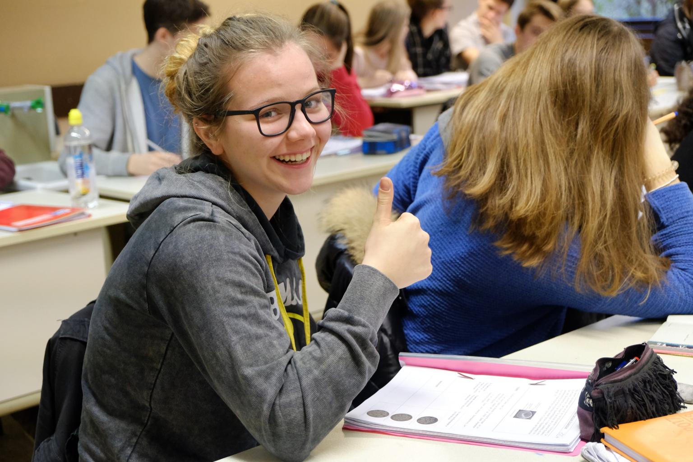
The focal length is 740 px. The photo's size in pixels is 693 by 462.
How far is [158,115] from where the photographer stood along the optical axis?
9.93 ft

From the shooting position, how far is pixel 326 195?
292cm

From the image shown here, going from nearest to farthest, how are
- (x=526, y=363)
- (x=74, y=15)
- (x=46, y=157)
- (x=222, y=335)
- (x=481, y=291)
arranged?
(x=222, y=335) → (x=526, y=363) → (x=481, y=291) → (x=46, y=157) → (x=74, y=15)

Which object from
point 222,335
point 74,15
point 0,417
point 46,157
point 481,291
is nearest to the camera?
point 222,335

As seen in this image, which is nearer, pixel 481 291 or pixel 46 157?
pixel 481 291

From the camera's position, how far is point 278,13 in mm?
1188

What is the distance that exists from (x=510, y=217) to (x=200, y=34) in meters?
0.60

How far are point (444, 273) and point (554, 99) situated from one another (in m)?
0.38

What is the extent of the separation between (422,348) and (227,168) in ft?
1.97

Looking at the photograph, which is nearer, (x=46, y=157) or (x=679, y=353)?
(x=679, y=353)

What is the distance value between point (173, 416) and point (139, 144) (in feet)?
6.97

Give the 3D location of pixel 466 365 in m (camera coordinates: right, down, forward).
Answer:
(0.19, 0.21, 1.17)

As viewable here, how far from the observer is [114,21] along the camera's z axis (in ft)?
16.2

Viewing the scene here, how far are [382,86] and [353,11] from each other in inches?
68.1

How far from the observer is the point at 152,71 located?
2.99 meters

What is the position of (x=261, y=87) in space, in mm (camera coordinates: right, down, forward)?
(-117, -196, 1016)

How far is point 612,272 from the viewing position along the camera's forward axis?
1.29 m

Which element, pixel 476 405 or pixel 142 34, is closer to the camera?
pixel 476 405

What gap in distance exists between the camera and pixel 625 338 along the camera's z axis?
1317 mm

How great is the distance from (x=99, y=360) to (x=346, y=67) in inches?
134

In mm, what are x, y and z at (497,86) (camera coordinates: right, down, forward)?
(289, -277, 1420)

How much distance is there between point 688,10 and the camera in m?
4.38

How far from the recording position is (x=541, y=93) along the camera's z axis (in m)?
1.34
